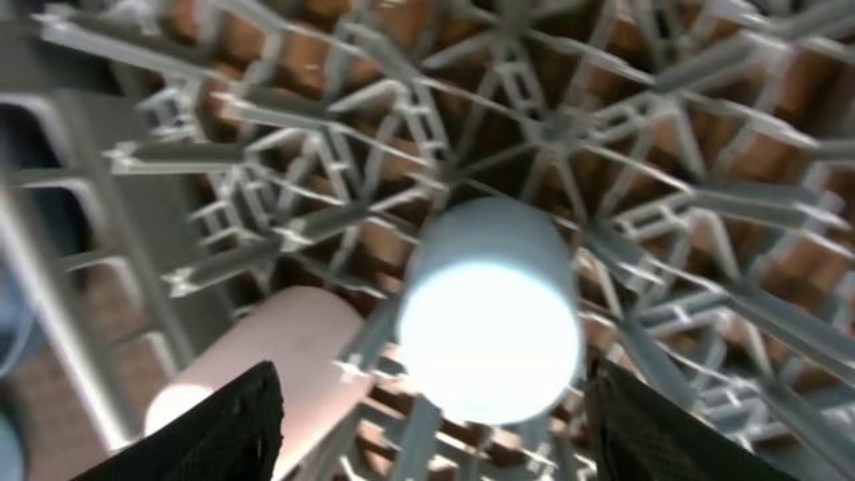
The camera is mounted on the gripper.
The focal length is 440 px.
How far in the gripper's pointing direction does the light blue cup at (489, 314) lie beyond the fingertips (inches)? Leave out the unit. 1.8
Does the extended centerline of the gripper come within 0.43in of the light blue cup at (489, 314)? Answer yes or no. No.
